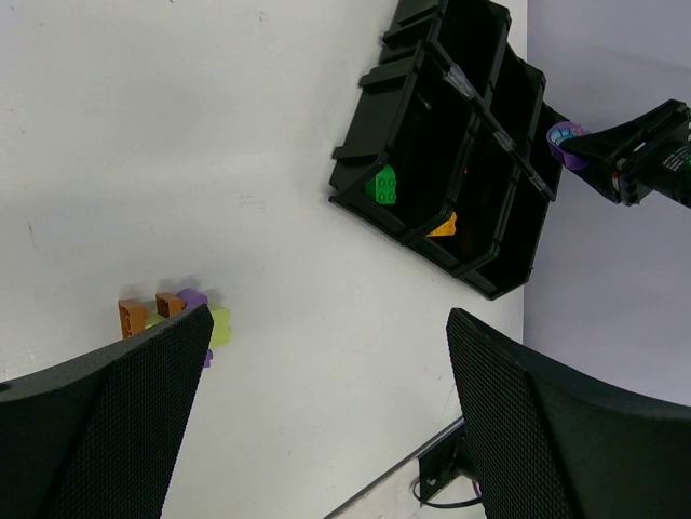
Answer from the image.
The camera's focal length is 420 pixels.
Q1. If the green brick near x=380, y=188 is your reference, is the small purple brick near x=188, y=296 up or down in this image?
A1. down

Q2. Pick the small purple brick near x=188, y=296 as your reference: is the green brick near x=380, y=188 to the left or to the right in the frame?
A2. right

Q3. moving the gripper 0.2 metres forward: do the fingertips end up past the small purple brick near x=188, y=296? (yes/no)
A3. Yes

